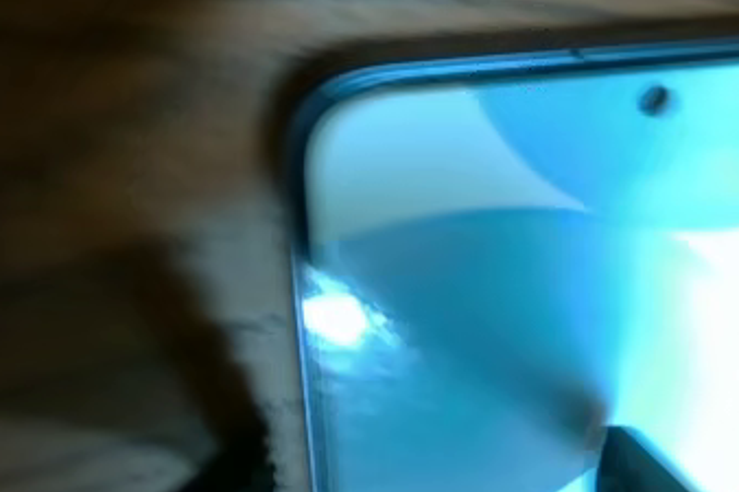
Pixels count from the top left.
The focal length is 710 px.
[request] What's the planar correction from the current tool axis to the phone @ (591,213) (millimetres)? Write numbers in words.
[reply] twenty-one millimetres right, then thirty-seven millimetres up
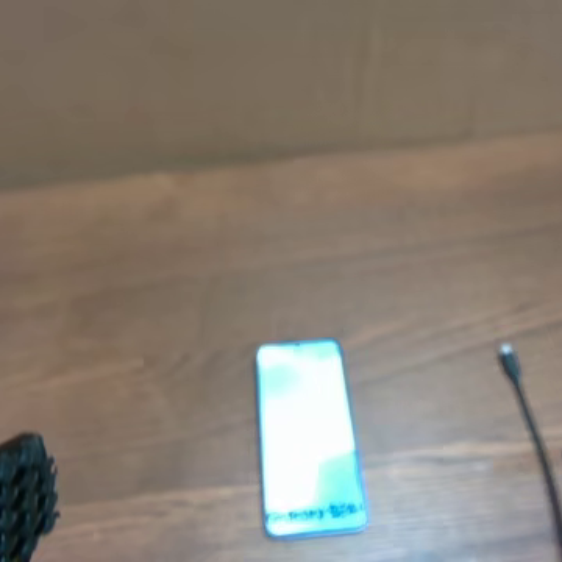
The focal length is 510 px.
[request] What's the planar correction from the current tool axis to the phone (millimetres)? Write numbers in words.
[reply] fourteen millimetres right, then two hundred thirty-two millimetres down
